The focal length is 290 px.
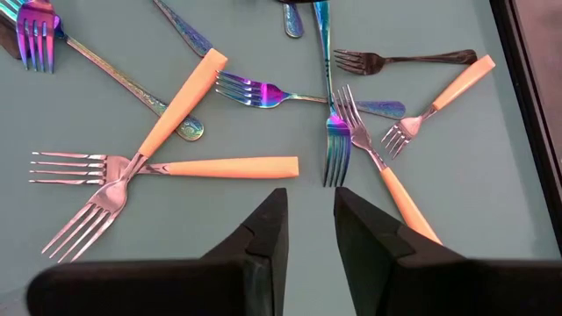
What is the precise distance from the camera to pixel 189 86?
9.47 inches

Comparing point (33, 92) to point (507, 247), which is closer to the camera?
point (33, 92)

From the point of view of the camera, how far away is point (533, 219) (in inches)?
13.12

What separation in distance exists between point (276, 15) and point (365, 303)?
0.285m

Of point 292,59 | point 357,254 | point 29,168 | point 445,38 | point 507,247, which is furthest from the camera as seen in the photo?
point 445,38

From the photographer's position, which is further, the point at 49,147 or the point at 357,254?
the point at 49,147

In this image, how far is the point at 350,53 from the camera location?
0.997ft

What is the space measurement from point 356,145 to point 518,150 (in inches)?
8.84

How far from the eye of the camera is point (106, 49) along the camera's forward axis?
0.794ft

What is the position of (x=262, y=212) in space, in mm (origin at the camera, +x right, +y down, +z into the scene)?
(-5, 16, 82)

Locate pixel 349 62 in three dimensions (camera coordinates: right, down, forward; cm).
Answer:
(7.4, -10.1, 30.1)

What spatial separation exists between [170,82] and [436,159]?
0.937ft

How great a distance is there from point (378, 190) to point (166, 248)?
20.4 cm

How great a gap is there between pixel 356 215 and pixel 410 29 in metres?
0.334

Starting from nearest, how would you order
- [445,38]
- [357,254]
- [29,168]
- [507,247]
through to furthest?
[357,254], [29,168], [507,247], [445,38]

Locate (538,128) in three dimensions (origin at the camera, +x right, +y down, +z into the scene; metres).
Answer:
(0.322, -0.036, 0.348)

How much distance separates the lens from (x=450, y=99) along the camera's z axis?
32.0 cm

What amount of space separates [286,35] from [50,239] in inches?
10.62

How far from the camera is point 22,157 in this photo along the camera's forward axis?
0.700ft

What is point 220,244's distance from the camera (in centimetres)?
6.5

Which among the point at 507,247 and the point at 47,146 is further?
the point at 507,247

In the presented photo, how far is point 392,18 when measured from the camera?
0.330 metres

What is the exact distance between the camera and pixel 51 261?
0.677 ft
